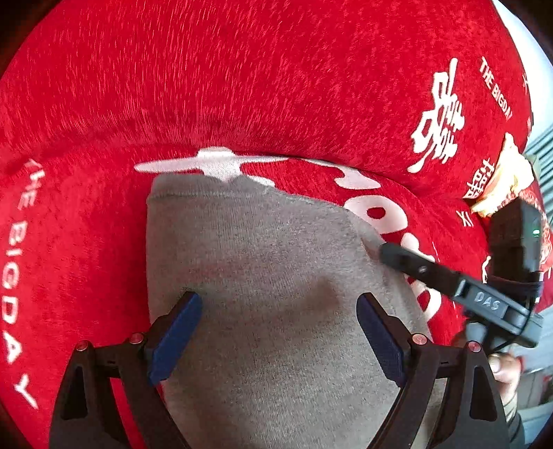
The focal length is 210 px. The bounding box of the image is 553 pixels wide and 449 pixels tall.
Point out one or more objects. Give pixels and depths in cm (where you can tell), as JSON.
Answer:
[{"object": "grey garment", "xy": [262, 262]}, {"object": "red blanket", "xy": [207, 85], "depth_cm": 11.5}]

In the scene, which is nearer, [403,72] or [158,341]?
[158,341]

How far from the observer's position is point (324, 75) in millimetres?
128

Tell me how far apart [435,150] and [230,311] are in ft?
1.018

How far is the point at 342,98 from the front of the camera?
0.146 meters

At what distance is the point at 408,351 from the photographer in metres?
0.061

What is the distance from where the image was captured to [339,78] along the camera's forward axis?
5.20 inches

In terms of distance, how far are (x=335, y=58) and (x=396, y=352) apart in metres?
0.183

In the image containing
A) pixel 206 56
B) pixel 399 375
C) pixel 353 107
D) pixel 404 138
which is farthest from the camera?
pixel 404 138

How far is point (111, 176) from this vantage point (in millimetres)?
166

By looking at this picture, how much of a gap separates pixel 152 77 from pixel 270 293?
16.1 centimetres

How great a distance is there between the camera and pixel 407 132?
188 millimetres

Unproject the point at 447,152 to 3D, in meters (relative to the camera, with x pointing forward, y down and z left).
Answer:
(0.236, -0.114, -0.258)

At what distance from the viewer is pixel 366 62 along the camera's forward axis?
126 millimetres

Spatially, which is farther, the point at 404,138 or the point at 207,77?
the point at 404,138

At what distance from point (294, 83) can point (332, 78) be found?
31 millimetres

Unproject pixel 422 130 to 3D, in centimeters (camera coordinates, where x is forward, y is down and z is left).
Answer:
(19.1, -11.3, -17.0)

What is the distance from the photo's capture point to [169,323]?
80 millimetres
